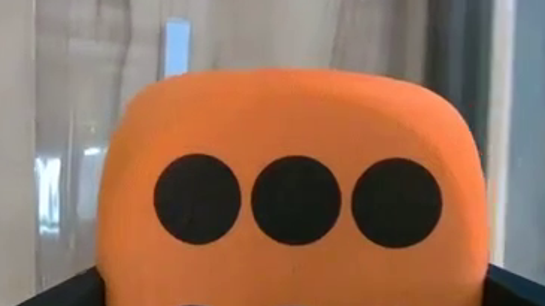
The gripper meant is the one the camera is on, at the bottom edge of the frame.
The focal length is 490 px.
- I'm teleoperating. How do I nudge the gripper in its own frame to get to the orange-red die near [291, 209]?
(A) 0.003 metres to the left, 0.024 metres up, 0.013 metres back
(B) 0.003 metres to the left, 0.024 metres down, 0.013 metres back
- A
